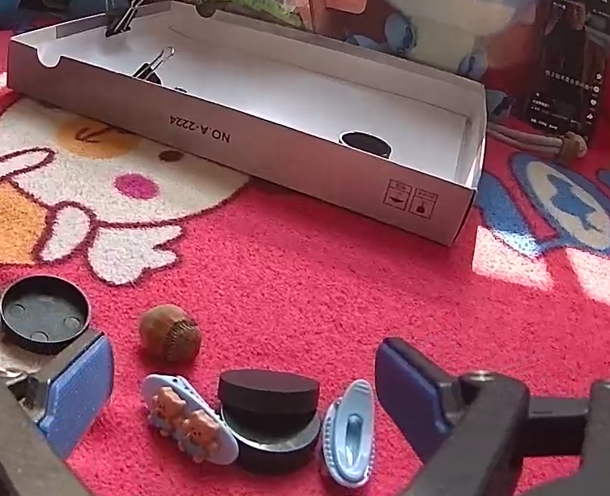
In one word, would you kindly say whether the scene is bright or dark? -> Bright
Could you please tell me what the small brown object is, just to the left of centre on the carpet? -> An acorn or a nut
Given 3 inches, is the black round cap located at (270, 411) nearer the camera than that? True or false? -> false
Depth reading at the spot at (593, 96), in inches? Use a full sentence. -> The distance between the lens and the spot at (593, 96) is 20.6 inches.
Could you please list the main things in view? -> Cardboard box, binder clips, black round caps, brown nut, blue hair clips, phone, patterned carpet, gripper jaws
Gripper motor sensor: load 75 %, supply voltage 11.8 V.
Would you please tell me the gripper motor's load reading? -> 75 %
